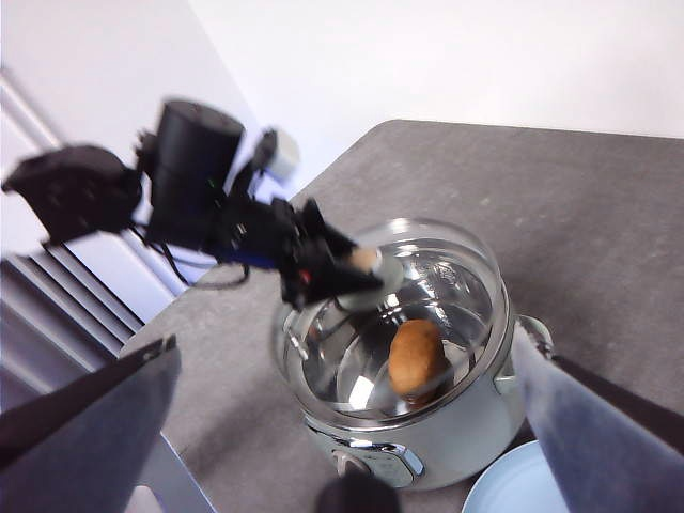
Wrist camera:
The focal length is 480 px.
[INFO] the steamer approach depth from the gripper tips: 21 centimetres.
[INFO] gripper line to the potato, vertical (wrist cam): Down 19 centimetres.
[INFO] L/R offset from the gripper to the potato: Right 7 centimetres.
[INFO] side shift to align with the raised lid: Right 9 centimetres.
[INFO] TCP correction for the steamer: Right 7 centimetres, then down 21 centimetres.
